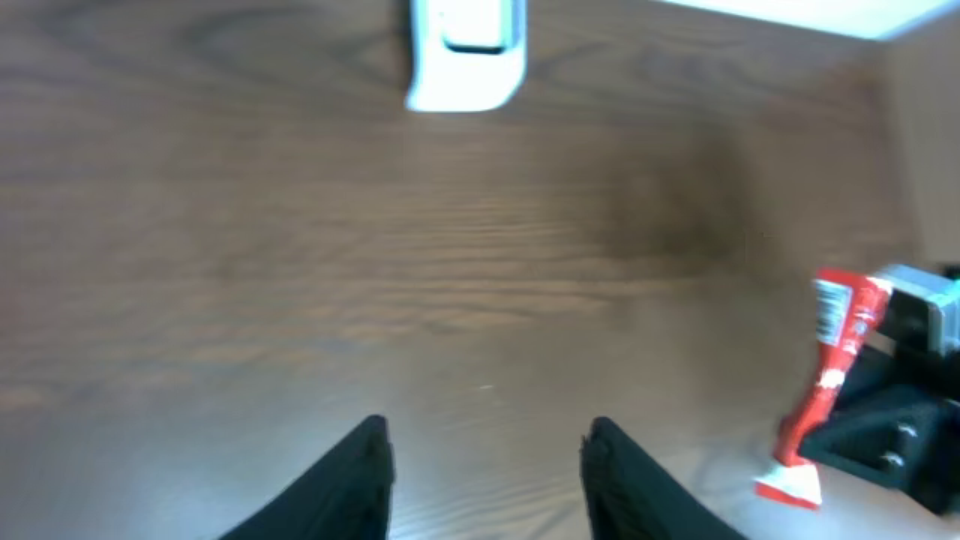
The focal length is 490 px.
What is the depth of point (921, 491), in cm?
28.0
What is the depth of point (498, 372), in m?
0.44
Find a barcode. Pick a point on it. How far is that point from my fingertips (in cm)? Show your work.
Where the fingertips would meet: pixel (478, 442), depth ≈ 9.5 cm
Barcode: pixel (834, 293), depth ≈ 25.7 cm
Ahead = object depth − fingertip depth = 25.7 − 9.5 = 16.2 cm
Right of the fingertips ≈ 18.8 cm
Down from the fingertips ≈ -2.2 cm
Total distance = √(ahead² + right² + down²) = √(16.2² + 18.8² + (-2.2)²) = 24.9 cm
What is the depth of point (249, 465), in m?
0.35
